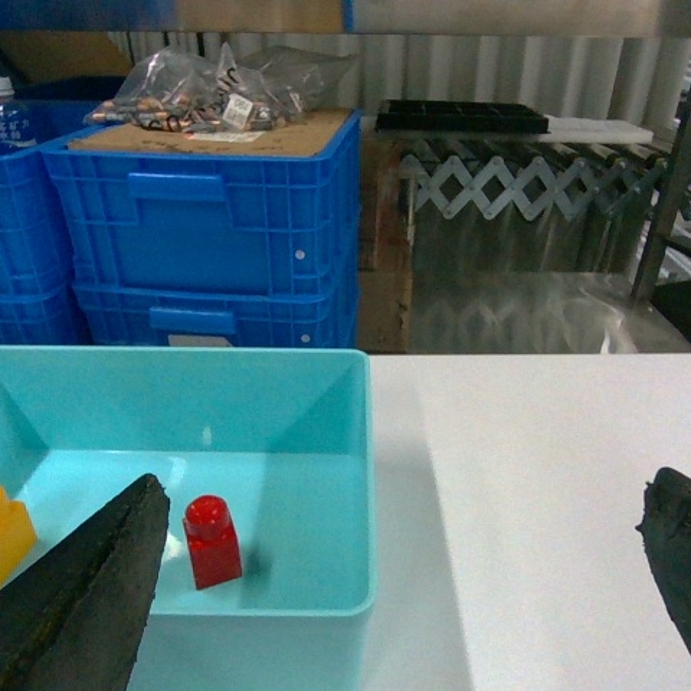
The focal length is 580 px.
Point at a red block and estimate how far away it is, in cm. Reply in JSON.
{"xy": [212, 542], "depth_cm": 36.1}
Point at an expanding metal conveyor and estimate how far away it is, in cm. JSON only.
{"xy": [531, 182], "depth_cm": 150.8}
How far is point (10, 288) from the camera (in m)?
0.66
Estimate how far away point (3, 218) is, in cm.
62.0
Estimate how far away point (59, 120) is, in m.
0.94
